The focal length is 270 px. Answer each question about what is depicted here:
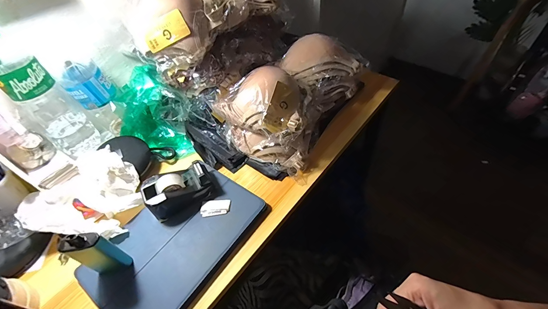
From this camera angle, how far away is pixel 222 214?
1.355 ft

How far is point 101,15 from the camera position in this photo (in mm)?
449

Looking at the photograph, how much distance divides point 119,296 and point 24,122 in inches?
11.91

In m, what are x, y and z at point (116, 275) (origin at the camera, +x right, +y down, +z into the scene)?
(-0.210, 0.162, 0.364)

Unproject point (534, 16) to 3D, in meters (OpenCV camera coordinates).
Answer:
(1.151, -0.607, 1.199)

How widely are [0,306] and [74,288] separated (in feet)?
0.28

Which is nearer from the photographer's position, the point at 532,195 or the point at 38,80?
the point at 38,80

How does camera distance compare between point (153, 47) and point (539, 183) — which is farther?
point (539, 183)

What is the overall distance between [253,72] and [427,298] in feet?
1.24

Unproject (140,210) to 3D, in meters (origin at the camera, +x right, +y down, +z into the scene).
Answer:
(-0.213, 0.088, 0.431)

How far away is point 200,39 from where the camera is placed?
42.7cm

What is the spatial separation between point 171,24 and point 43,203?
32.9 centimetres

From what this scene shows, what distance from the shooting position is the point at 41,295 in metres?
0.37

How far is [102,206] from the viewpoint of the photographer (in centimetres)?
41.6

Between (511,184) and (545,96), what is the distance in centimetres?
46.8

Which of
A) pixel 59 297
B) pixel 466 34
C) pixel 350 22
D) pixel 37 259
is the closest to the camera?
pixel 59 297

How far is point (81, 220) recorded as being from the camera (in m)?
0.42

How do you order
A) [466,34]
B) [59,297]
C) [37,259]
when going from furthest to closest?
1. [466,34]
2. [37,259]
3. [59,297]

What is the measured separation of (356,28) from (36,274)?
1.81 m

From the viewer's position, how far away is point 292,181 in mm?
453

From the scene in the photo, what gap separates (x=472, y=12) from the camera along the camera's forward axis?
129.0cm

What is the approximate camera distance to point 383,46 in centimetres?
169.6

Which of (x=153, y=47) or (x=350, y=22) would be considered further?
(x=350, y=22)
